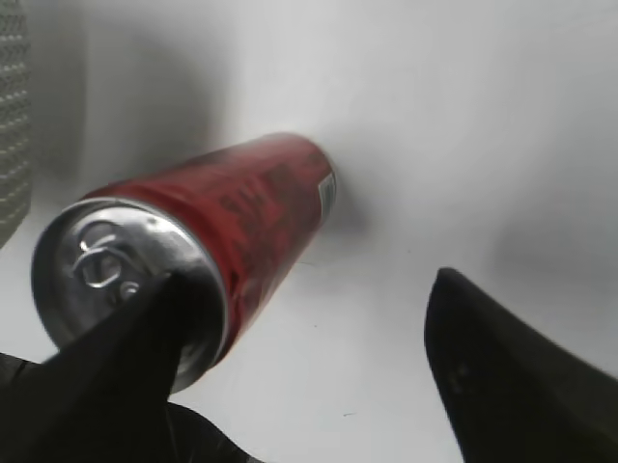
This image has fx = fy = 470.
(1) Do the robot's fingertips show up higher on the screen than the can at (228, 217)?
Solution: no
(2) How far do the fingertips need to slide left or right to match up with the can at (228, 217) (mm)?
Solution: 20 mm to the left
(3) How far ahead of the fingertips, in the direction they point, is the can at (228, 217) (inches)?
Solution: 0.6 in
